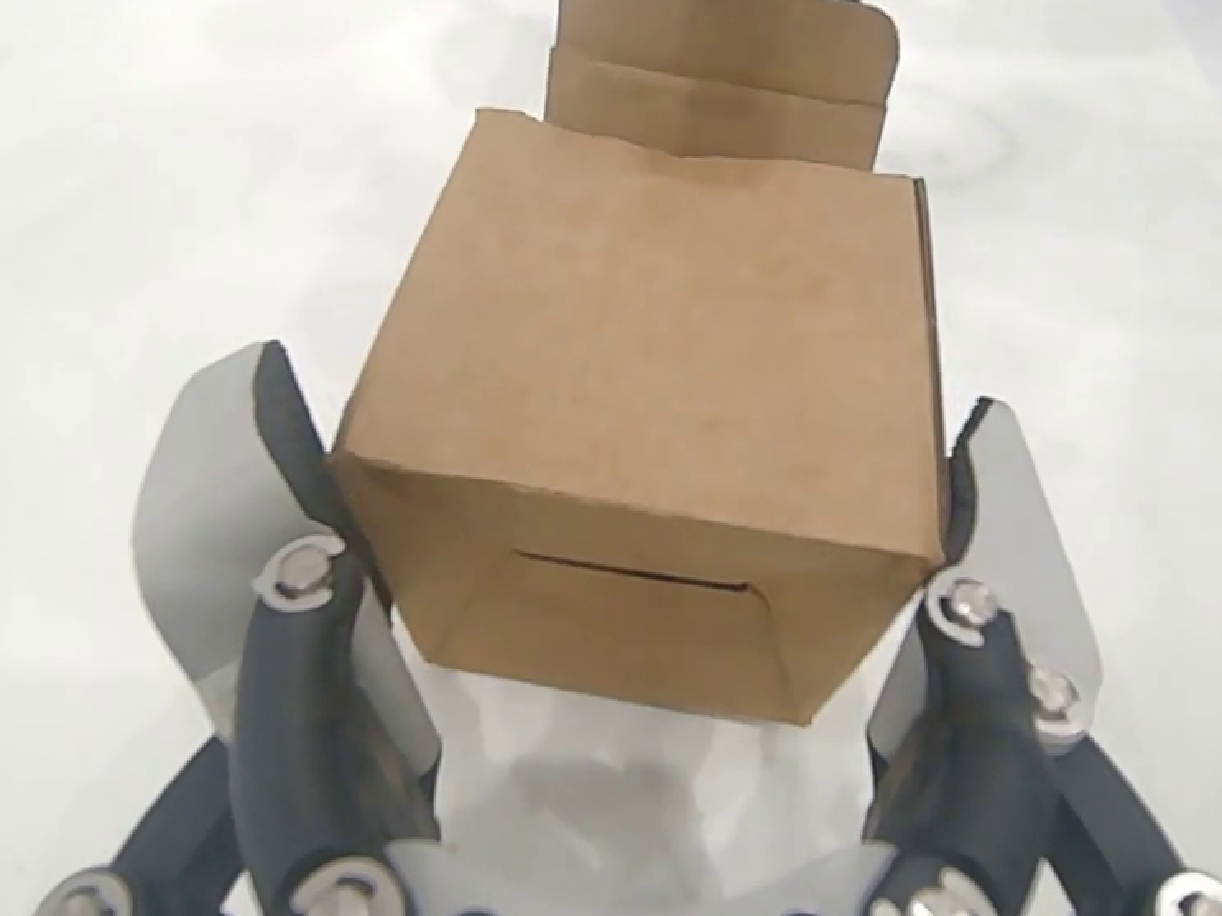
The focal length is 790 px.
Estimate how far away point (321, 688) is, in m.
0.075
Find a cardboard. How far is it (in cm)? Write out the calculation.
Position in the image: (642, 448)
Edge pixels: (365, 372), (944, 468)
Apparent size = √((944 - 365)² + (468 - 372)²) = 587 px
Real size ≈ 7.6 cm
Depth = focal length × real size / apparent size = 790 × 7.6 / 587 = 10.2 cm
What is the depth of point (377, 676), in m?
0.086
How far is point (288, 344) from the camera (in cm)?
20.0
